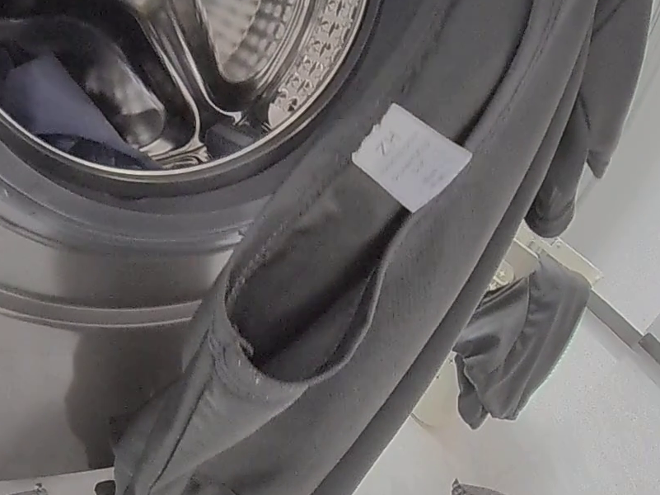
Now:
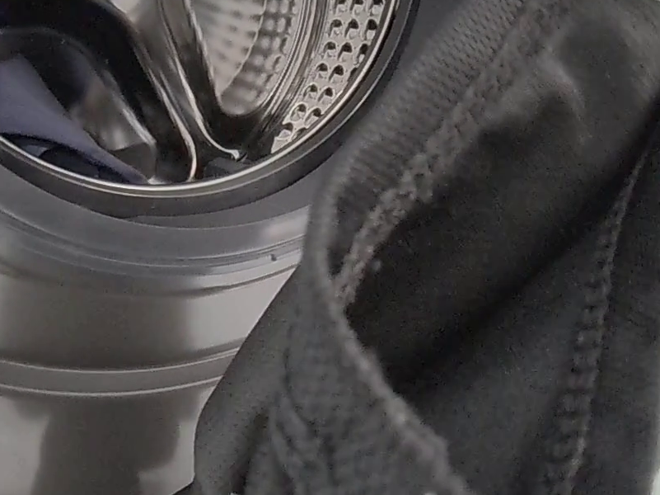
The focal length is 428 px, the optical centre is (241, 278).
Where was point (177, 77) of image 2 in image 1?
[183, 54]
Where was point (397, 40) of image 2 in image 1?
[364, 42]
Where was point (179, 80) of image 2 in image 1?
[184, 57]
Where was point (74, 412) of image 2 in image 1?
[104, 339]
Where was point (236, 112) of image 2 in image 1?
[238, 78]
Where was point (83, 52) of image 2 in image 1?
[99, 34]
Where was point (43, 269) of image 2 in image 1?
[85, 245]
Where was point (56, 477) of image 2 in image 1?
[90, 386]
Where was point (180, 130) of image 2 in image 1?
[186, 98]
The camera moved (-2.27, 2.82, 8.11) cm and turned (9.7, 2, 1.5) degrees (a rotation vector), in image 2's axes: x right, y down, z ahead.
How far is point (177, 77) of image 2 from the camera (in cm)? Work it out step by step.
Match in image 1: (183, 54)
Lens distortion: too large to triangulate
Estimated depth ~ 42.1 cm
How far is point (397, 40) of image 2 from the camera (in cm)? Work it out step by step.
Match in image 1: (364, 42)
Lens distortion: too large to triangulate
Estimated depth ~ 24.9 cm
